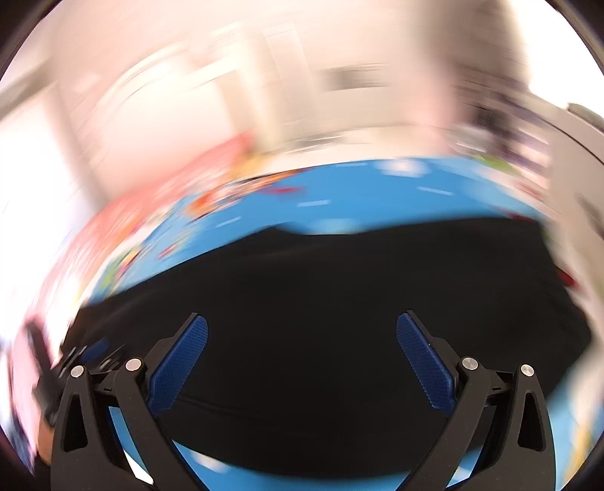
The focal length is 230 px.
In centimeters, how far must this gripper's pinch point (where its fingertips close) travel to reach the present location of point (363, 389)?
8.8

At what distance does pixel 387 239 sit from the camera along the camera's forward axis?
24.3 cm

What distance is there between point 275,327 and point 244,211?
0.927 feet

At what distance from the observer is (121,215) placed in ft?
3.039

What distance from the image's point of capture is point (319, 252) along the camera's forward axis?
0.252 metres

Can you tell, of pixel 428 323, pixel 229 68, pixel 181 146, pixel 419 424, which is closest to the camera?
pixel 419 424

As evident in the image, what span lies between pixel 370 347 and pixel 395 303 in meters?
0.046

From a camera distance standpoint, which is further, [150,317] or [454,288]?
[150,317]

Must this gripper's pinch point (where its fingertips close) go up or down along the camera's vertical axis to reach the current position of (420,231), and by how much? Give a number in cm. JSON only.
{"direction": "up", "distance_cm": 5.9}

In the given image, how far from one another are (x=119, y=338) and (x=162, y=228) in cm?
36.3

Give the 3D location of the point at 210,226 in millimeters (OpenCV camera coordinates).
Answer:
(-186, -50, 439)

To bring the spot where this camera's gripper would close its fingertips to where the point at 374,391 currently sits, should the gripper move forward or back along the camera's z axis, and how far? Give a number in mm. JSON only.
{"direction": "forward", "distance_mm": 21}

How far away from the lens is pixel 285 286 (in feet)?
0.794

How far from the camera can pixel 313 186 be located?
430mm

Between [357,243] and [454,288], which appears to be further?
[357,243]

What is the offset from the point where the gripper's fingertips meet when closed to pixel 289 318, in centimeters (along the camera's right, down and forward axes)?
(-1.4, 2.8, 8.8)

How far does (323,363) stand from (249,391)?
2.86 inches

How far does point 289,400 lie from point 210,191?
0.574m

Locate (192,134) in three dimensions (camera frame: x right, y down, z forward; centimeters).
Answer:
(-49.2, -51.5, 85.2)

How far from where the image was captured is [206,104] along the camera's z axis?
2.430 feet

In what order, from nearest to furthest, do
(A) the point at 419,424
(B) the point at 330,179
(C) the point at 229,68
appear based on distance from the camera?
(A) the point at 419,424, (B) the point at 330,179, (C) the point at 229,68

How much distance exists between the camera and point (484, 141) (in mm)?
415

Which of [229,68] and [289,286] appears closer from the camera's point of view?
[289,286]

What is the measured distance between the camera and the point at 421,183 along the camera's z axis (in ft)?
1.133

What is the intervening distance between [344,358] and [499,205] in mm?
320

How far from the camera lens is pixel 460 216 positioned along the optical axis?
23.0cm

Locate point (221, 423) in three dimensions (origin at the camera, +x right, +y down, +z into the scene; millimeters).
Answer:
(-75, 157, 161)
